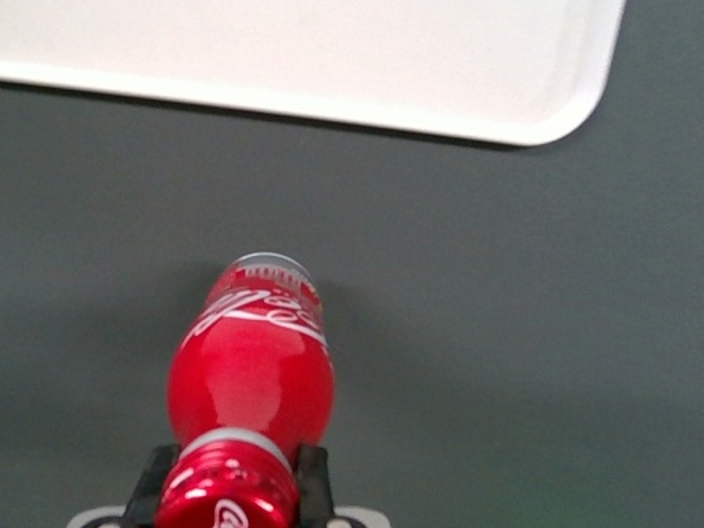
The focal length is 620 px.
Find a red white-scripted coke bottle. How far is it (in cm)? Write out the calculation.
Pixel: (250, 396)
Endpoints: (171, 421), (321, 436)
Size in the image = sqrt((321 - 171)**2 + (436 - 421)**2) = 151 px
Physical size ~ 4.1 cm
Depth = focal length * physical size / size in the image = 620 * 4.1 / 151 = 16.8 cm
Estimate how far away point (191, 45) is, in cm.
32.5
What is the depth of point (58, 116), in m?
0.337
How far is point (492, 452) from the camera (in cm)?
37.6
